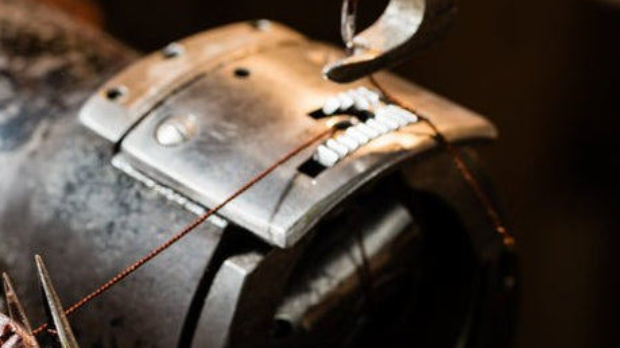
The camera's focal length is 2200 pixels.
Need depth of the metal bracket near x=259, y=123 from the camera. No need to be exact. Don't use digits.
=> thirty-four centimetres
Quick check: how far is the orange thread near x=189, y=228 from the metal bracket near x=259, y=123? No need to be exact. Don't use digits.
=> two centimetres
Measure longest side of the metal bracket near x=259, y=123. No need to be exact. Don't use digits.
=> six centimetres
